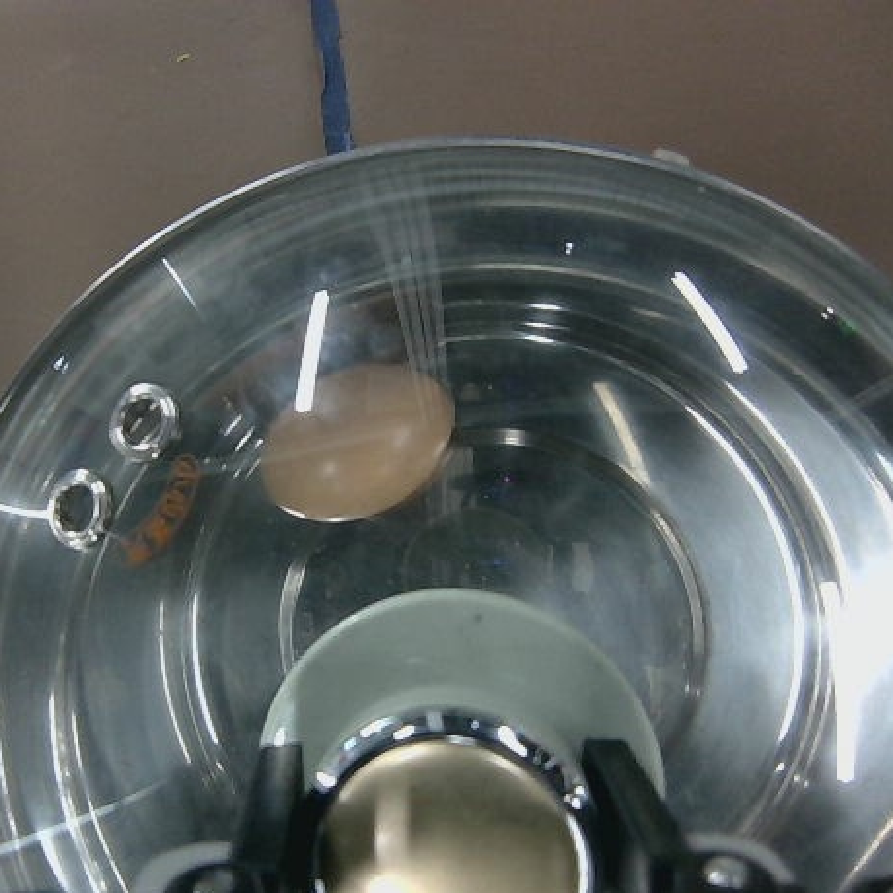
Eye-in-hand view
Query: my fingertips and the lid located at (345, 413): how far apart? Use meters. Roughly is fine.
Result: 0.12m.
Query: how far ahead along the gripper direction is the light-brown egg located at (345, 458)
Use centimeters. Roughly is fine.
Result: 11cm.
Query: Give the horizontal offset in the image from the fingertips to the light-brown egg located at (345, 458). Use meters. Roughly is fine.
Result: Left 0.02m.
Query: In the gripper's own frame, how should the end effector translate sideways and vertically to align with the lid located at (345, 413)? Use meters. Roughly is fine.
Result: Left 0.02m / up 0.06m.
